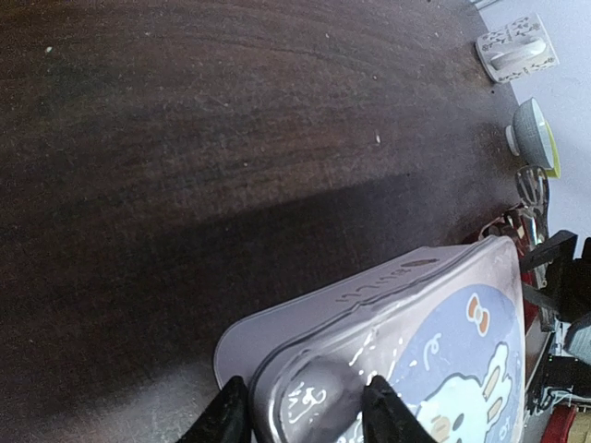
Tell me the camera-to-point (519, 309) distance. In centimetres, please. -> 16.2
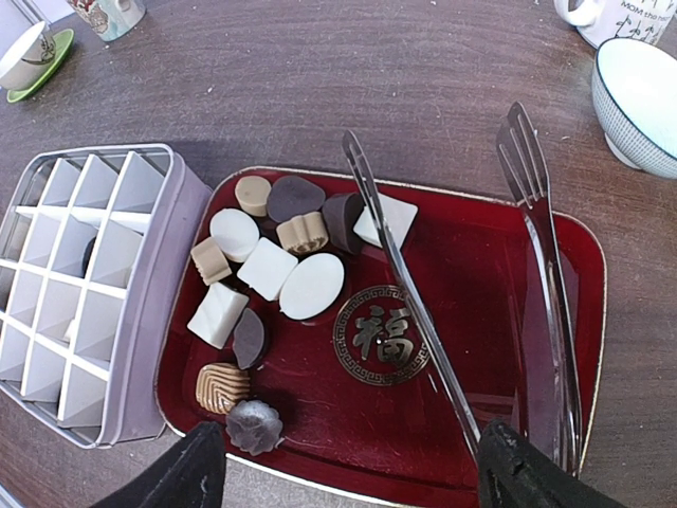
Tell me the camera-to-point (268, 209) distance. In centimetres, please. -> 20.3
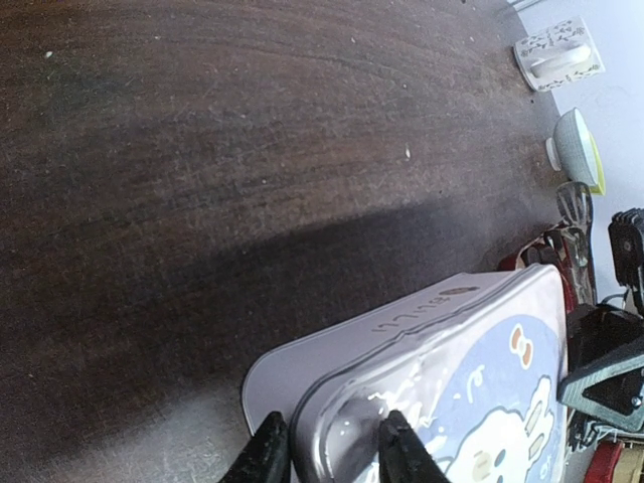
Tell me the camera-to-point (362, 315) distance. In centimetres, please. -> 16.5
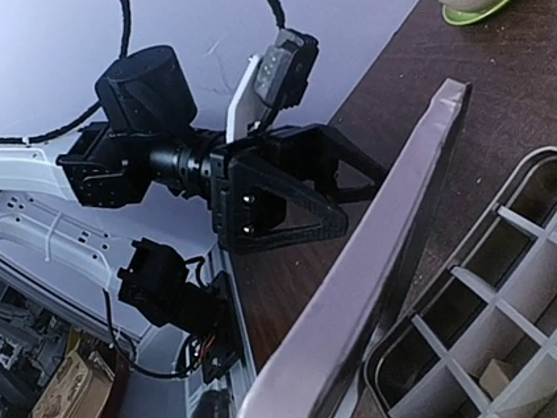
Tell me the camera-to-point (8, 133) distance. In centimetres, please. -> 63.6
